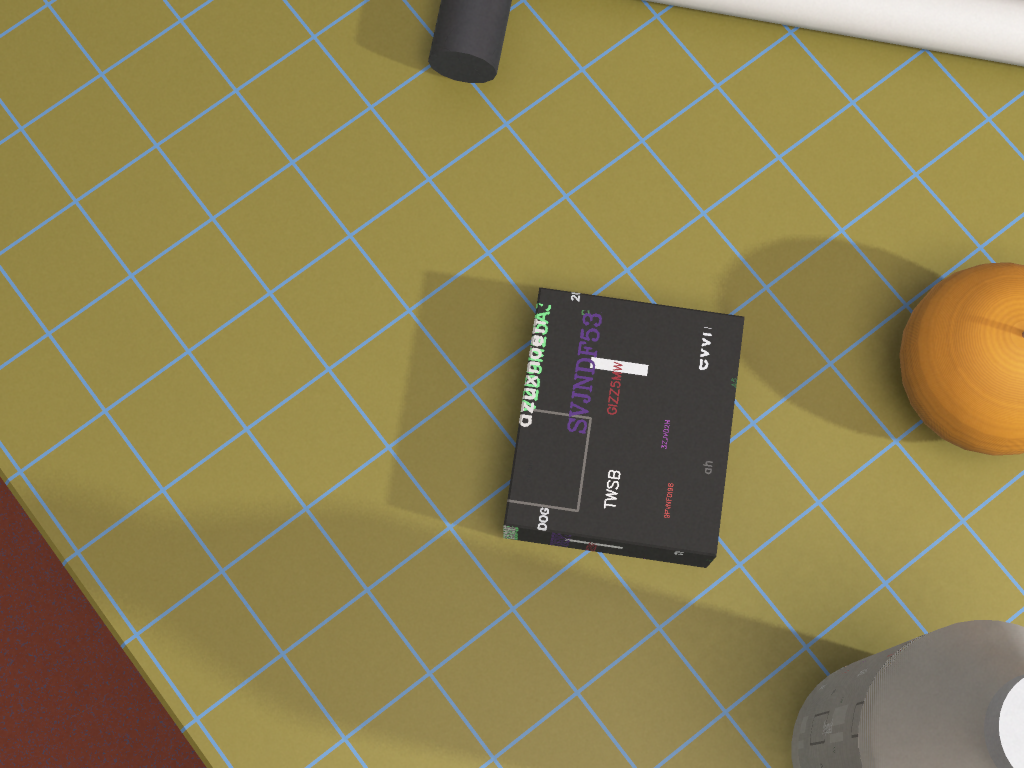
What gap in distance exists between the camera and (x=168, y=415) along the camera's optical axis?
2.040 ft

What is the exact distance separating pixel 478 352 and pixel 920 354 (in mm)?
162

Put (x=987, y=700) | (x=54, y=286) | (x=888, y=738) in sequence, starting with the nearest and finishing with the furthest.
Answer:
(x=987, y=700)
(x=888, y=738)
(x=54, y=286)

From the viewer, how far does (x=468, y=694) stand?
598 mm

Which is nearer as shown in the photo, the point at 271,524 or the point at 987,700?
the point at 987,700

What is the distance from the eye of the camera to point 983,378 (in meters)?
0.57

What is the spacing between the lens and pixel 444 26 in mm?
636

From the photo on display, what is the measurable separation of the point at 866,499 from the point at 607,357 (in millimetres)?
111

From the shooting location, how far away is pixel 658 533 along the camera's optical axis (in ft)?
1.91

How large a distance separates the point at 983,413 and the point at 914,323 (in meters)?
0.04

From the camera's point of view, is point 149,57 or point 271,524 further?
point 149,57

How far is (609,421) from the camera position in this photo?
591mm

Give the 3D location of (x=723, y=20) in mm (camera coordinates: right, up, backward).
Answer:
(84, 144, -662)

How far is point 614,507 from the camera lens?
0.58 metres

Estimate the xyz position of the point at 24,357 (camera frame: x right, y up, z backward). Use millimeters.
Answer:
(-183, 10, -627)

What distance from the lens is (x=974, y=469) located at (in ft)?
2.03
